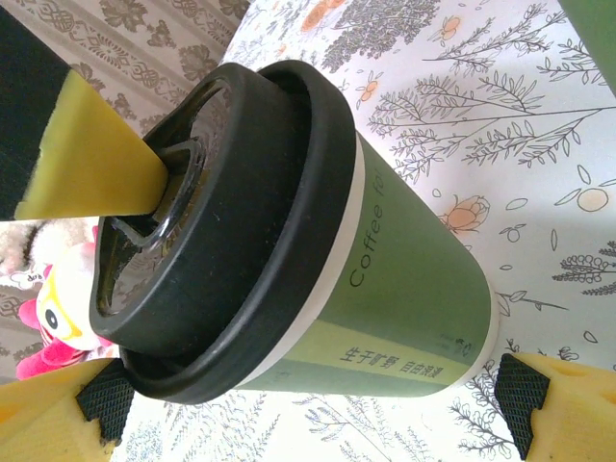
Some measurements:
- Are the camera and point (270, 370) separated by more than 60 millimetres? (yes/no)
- Yes.
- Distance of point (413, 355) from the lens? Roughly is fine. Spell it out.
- One hundred one millimetres.
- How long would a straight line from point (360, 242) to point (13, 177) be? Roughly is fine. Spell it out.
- Seventy-four millimetres.
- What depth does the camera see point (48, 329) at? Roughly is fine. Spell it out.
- Four hundred twenty-three millimetres.
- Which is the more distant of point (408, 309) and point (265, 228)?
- Point (408, 309).
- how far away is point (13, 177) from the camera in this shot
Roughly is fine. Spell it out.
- Seventy-eight millimetres.
